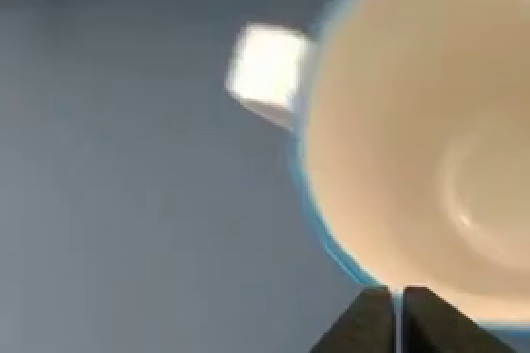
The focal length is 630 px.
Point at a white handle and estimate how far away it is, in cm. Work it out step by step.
Location: (265, 67)
Opposite edges: (256, 112), (275, 29)
Size in pixels = sqrt((275 - 256)^2 + (112 - 29)^2) = 85 px
Real size: about 2.1 cm
Distance = focal length * real size / size in pixels = 630 * 2.1 / 85 = 15.6 cm
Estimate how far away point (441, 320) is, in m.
0.09
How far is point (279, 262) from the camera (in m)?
0.23
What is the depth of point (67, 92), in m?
0.28
